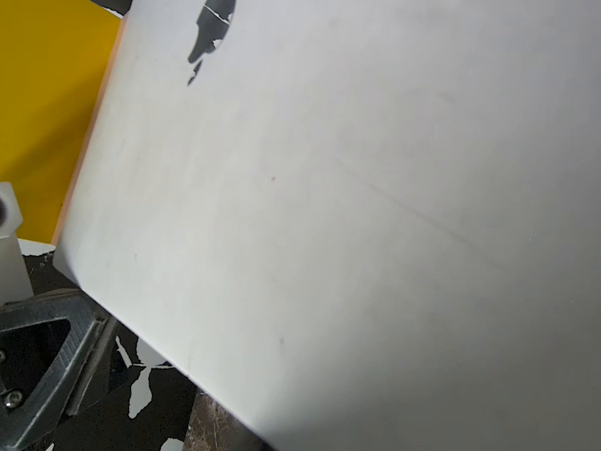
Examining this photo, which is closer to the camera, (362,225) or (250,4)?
(362,225)

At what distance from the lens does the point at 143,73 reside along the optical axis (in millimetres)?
183

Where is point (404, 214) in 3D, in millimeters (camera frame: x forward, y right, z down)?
(64, 18, -2)

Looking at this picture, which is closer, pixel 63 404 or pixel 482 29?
pixel 482 29

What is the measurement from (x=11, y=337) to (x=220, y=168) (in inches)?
5.93

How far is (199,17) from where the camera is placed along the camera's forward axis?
149 millimetres

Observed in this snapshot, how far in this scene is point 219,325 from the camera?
92 millimetres

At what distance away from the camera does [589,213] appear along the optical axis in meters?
0.048

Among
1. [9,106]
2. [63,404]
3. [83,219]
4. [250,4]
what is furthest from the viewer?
[9,106]

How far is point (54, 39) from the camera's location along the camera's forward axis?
307 mm

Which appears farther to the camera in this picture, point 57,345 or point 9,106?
point 9,106

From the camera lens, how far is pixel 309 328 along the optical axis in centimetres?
7.5

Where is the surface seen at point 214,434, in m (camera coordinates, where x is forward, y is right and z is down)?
(0.744, -0.166, 0.372)

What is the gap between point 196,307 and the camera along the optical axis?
3.89 inches

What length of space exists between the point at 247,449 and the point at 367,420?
25 mm

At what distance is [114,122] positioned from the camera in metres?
0.203

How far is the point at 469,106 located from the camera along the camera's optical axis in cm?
5.9

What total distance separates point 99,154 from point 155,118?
0.248 feet

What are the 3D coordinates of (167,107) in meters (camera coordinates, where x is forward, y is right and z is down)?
(0.150, -0.055, -0.046)

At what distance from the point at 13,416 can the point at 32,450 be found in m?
0.021

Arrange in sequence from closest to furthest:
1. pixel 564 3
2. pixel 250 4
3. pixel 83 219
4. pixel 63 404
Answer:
1. pixel 564 3
2. pixel 250 4
3. pixel 63 404
4. pixel 83 219

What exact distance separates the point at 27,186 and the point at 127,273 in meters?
0.235

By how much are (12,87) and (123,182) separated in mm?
212
